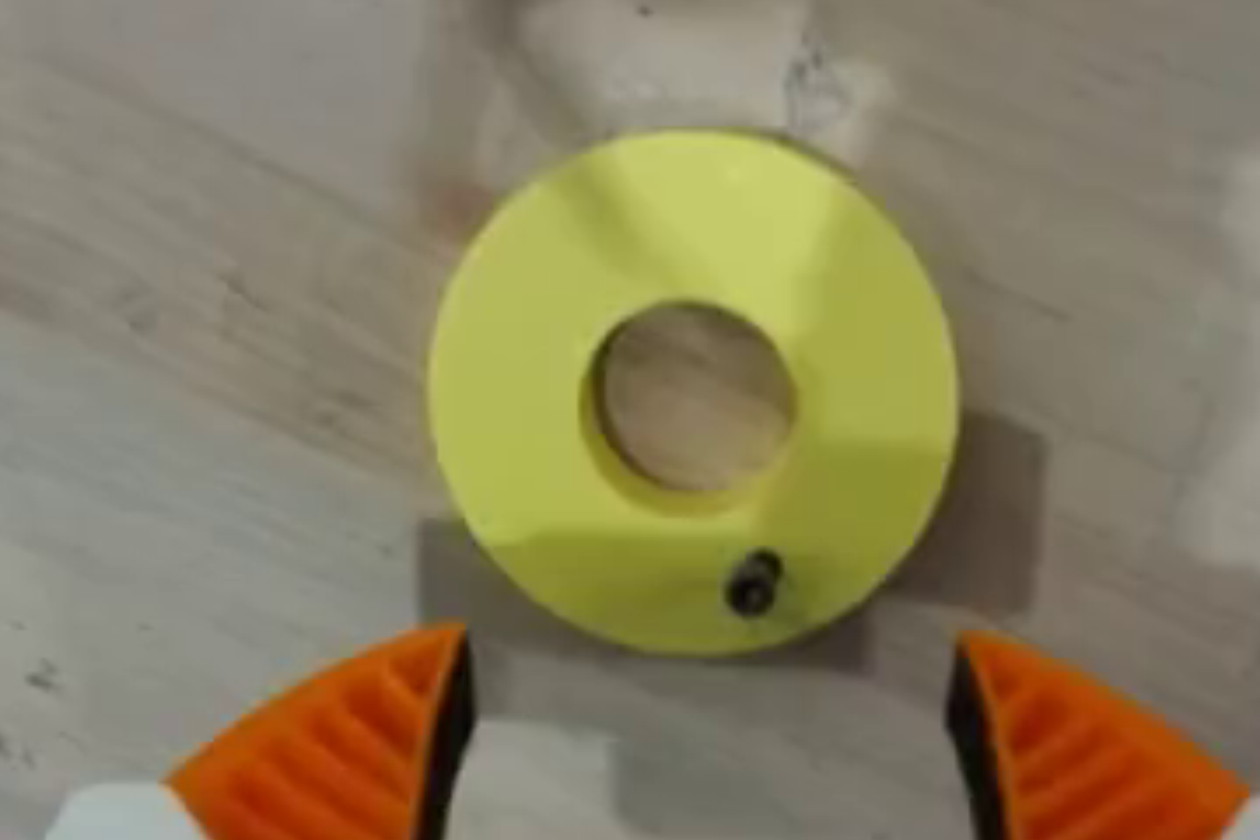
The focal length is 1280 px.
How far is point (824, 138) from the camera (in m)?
0.211
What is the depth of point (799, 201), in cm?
19.9
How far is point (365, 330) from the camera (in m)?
0.231
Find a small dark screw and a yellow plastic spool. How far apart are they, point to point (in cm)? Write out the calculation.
Small dark screw: at (750, 593), depth ~ 22.1 cm
Yellow plastic spool: at (687, 215), depth ~ 20.2 cm
Gap in the image plane ~ 6.1 cm
Depth gap = 22.1 - 20.2 = 1.9 cm
Distance = sqrt(gap in the image plane**2 + depth gap**2) = sqrt(6.1**2 + 1.9**2) = 6.4 cm
